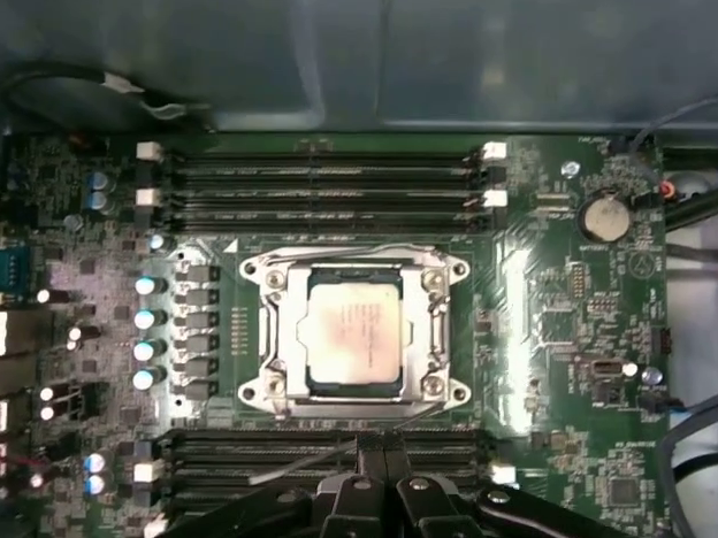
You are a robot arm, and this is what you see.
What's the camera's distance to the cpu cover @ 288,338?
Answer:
19.8 cm
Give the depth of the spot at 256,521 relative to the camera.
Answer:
9.3 cm
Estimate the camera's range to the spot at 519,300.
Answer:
20.7 cm
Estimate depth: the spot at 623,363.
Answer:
19.4 cm
